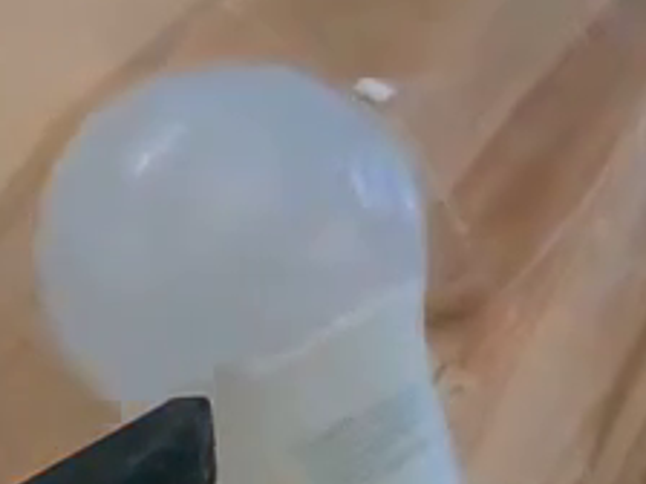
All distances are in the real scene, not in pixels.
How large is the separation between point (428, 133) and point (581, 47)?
4.8cm

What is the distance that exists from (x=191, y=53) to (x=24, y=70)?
0.033m

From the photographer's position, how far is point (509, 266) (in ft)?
0.617

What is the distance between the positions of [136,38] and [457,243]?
78 millimetres

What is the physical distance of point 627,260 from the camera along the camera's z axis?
19.4 cm

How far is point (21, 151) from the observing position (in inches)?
6.96

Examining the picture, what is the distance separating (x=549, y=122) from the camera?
0.206 meters

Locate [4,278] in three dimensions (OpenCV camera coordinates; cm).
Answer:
(-5.6, 0.6, 16.6)

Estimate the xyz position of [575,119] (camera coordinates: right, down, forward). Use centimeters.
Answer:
(5.6, -2.7, 20.7)

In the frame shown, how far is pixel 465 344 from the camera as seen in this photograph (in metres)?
0.178

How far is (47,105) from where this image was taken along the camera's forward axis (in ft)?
0.599

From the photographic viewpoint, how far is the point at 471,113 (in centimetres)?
20.3

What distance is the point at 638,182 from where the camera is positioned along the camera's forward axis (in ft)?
0.667

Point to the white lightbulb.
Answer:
(252, 318)
